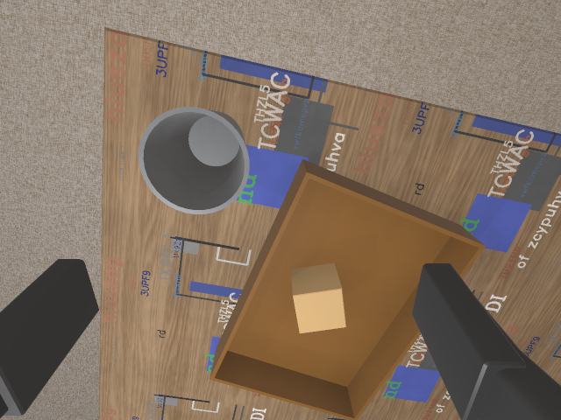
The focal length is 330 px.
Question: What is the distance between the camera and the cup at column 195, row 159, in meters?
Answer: ~0.276 m

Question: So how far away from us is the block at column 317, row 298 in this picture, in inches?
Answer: ~11.3 in

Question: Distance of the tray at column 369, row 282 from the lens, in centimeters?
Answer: ~33.1 cm

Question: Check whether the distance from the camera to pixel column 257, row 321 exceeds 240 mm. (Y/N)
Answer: Y

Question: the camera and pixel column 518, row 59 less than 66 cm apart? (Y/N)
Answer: N

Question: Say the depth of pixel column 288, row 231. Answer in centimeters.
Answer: ~30.8 cm

